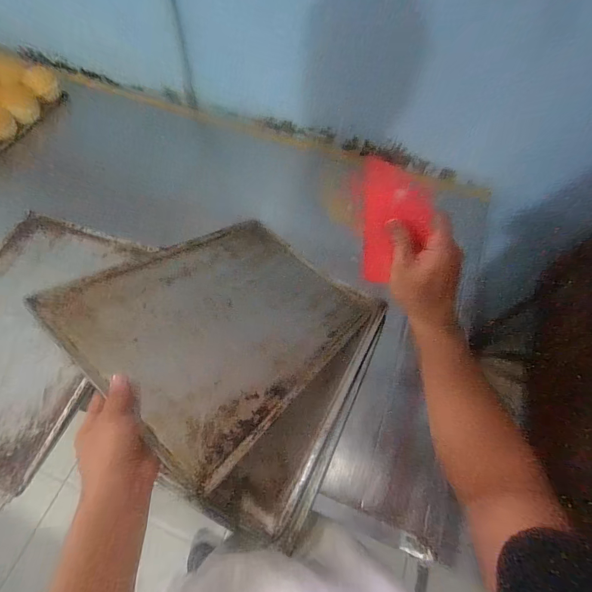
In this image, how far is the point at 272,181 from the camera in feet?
3.30

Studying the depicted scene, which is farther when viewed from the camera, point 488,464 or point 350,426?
point 350,426

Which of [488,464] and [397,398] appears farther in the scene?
[397,398]

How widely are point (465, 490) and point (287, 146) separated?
895 millimetres

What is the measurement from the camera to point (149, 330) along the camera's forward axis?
0.46 m

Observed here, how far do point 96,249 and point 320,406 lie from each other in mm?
550

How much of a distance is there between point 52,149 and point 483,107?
1.12m

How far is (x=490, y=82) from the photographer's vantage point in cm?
71.0

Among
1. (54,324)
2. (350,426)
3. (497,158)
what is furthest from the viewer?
(497,158)

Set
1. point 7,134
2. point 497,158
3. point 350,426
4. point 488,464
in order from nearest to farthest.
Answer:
point 488,464 < point 350,426 < point 497,158 < point 7,134

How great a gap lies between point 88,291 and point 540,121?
848 millimetres

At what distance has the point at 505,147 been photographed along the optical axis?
0.73 metres

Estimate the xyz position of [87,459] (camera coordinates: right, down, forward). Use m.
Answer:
(-0.193, 0.151, 0.309)

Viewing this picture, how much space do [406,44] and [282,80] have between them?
1.007 ft

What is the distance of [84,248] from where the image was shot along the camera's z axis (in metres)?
0.69

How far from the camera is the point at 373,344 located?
64.8 cm

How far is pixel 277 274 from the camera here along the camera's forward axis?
635 millimetres

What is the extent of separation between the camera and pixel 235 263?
617mm

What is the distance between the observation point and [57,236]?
2.285ft

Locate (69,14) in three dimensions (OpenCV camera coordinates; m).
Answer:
(-0.686, -0.851, 1.011)

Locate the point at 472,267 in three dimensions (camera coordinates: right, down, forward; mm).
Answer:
(453, -72, 858)

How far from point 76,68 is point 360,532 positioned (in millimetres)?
1432

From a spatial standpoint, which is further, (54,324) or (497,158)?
(497,158)
